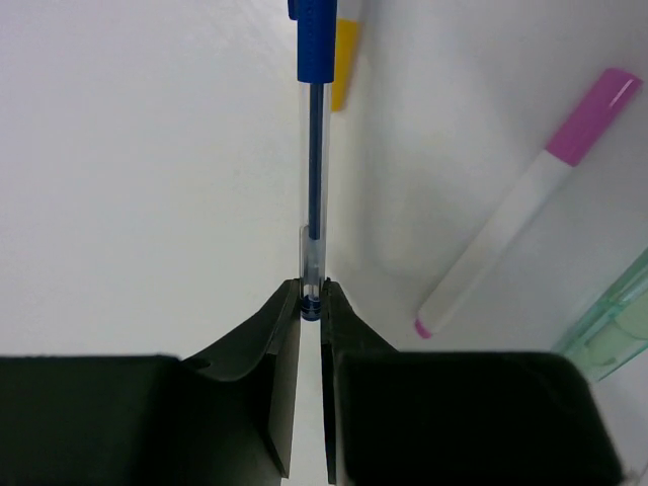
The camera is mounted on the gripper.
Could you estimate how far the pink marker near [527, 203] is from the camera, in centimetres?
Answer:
15.0cm
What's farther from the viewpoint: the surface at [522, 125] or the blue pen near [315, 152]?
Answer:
The surface at [522, 125]
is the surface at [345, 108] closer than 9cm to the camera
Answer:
No
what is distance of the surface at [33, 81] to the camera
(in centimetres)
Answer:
17.5cm
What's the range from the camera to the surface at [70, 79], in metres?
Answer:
0.171m
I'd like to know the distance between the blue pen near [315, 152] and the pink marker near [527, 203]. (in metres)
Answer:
0.087m
